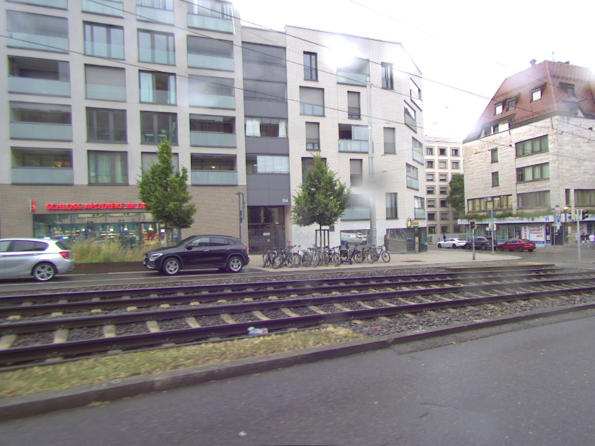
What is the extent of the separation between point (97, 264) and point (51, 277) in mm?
2776

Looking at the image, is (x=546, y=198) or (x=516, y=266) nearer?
(x=516, y=266)

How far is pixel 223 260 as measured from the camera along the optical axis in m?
15.9

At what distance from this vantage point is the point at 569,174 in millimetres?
42346

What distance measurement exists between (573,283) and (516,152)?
1569 inches

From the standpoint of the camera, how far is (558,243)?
137 feet

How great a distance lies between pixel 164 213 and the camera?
20.5 m

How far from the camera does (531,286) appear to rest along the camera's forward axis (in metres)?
11.7

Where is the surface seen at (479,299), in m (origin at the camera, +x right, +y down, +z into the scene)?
(4.34, 1.76, 8.69)

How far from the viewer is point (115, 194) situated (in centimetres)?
2594

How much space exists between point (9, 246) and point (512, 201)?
51182mm

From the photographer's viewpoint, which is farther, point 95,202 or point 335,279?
point 95,202

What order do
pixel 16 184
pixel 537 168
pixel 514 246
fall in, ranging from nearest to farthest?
pixel 16 184 < pixel 514 246 < pixel 537 168

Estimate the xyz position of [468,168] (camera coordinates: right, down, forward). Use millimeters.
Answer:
(25204, -7775, 53820)

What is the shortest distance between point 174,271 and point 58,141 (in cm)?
1648

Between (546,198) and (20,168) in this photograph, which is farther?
(546,198)

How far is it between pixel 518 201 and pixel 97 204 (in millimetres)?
47129

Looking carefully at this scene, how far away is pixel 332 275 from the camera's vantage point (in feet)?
40.1

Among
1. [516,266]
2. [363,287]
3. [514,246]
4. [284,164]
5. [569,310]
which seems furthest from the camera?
[514,246]

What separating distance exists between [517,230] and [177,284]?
48.2 meters

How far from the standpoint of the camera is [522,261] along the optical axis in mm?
18883

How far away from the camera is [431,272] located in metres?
14.4

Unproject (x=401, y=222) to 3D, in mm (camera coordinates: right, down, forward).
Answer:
(9547, -66, 33607)
